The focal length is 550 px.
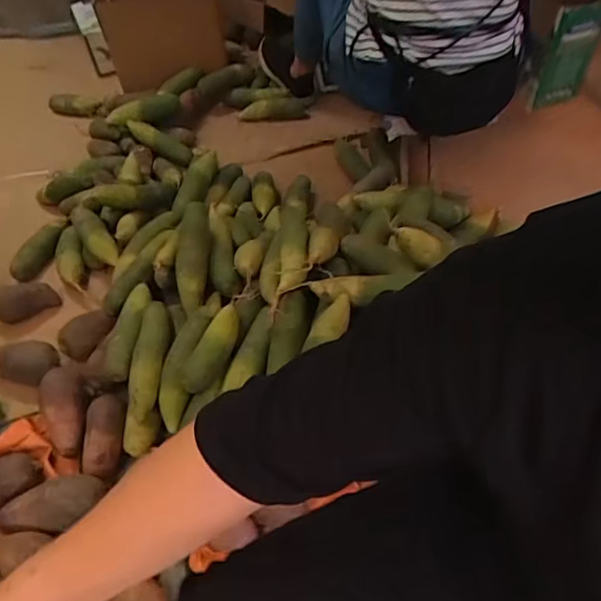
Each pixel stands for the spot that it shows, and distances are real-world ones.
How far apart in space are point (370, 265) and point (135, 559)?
68.1 cm

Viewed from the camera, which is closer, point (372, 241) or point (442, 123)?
point (372, 241)

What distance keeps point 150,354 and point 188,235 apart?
0.723 ft

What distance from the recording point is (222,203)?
4.204 ft

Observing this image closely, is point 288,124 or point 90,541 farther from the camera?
point 288,124

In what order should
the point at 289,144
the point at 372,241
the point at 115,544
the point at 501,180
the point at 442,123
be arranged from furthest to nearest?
1. the point at 289,144
2. the point at 501,180
3. the point at 442,123
4. the point at 372,241
5. the point at 115,544

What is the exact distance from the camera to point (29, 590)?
360 millimetres

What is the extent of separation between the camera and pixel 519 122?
1481 mm

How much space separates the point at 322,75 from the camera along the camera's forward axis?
1520mm

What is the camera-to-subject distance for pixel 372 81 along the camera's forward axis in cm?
111.2

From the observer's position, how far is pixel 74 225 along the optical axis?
3.892ft

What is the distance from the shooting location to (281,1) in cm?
180.6

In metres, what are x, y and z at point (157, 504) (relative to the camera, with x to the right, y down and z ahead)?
(-0.092, 0.132, 0.352)

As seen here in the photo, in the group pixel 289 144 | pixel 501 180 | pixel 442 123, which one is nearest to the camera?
pixel 442 123

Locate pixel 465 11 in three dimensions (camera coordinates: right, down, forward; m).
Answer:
(0.311, -0.543, 1.030)

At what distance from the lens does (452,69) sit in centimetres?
109.7

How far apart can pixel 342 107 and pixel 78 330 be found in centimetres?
99.6

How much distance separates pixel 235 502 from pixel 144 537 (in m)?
0.07

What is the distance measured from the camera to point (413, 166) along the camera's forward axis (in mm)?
1315

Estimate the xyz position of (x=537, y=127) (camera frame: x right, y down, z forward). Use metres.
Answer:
(0.655, -0.479, 1.516)

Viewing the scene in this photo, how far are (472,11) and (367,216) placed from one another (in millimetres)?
427

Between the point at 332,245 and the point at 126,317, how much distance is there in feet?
1.30

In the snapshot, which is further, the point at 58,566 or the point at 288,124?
the point at 288,124
